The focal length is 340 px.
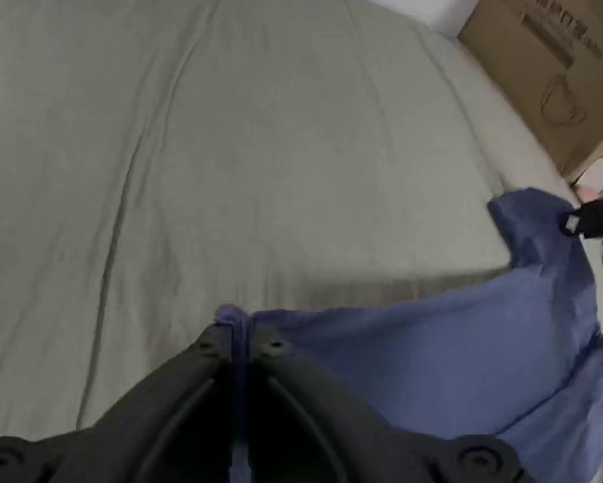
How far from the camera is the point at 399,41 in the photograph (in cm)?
64.7

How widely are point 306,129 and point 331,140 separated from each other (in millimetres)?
31

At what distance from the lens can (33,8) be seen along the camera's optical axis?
0.301 meters

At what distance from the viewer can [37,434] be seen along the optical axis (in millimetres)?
144

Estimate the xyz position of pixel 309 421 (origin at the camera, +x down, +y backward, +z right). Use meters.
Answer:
(0.039, -0.069, 0.003)

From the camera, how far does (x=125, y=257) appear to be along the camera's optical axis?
22.1 cm

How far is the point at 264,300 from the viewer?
253 mm

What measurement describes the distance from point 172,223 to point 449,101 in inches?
22.10

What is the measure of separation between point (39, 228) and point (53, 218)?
14mm

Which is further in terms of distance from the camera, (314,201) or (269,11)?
(269,11)

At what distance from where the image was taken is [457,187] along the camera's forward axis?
1.423 feet

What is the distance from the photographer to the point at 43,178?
0.217 meters

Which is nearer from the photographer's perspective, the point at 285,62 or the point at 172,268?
the point at 172,268

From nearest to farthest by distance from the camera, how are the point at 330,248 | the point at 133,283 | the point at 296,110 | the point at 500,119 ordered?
1. the point at 133,283
2. the point at 330,248
3. the point at 296,110
4. the point at 500,119

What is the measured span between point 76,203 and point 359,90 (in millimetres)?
399

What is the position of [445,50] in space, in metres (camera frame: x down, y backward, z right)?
(-0.489, -0.775, 0.413)

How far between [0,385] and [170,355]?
0.117 metres

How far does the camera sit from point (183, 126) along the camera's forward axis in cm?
30.0

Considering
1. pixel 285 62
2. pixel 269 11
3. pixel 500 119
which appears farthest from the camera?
pixel 500 119

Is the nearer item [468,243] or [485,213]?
[468,243]

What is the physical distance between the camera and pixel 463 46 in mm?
903

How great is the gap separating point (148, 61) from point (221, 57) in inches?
3.79

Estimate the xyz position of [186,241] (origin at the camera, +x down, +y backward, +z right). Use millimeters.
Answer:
(1, -248, -86)
